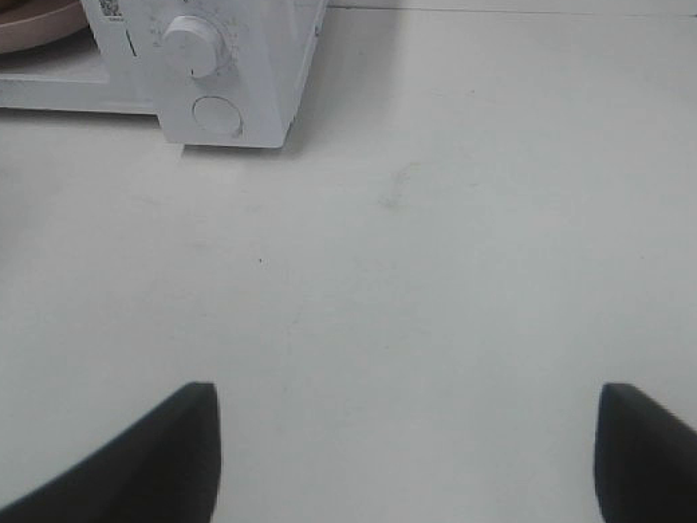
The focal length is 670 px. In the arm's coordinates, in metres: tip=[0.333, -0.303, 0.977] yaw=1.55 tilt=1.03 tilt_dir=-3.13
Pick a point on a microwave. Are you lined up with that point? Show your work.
Microwave: pixel (249, 39)
Where the gripper would land if it went straight down: below the image
Error right in the image ≈ -0.109 m
Error up in the image ≈ 0.344 m
Image right, in the arm's axes = (cos(yaw), sin(yaw)) = (cos(1.55), sin(1.55)) = (0.021, 1.000)
Image up, in the arm's axes = (-sin(yaw), cos(yaw)) = (-1.000, 0.021)
Move = error right × image right + error up × image up = -0.109 × (0.021, 1.000) + 0.344 × (-1.000, 0.021) = (-0.346, -0.102) m
Goal = tip + move = (0.333, -0.303) + (-0.346, -0.102) = (-0.013, -0.405) m
Length of the move = √((-0.346)² + (-0.102)²) = 0.361 m
Lined up (within 0.02 m)? 0.361 ≥ 0.02, so no
